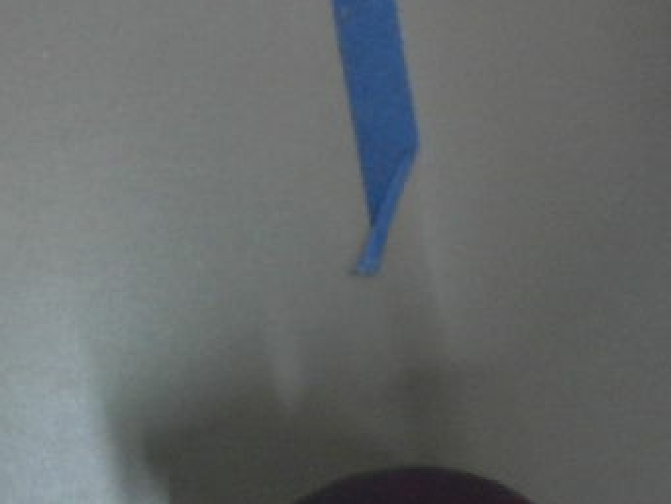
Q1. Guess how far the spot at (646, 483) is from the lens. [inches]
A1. approximately 6.0 in

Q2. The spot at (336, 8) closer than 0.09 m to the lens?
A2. no

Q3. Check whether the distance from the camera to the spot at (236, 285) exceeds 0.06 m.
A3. yes

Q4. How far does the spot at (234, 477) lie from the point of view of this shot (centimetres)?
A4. approximately 15.4 cm

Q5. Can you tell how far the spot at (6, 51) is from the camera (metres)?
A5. approximately 0.146 m

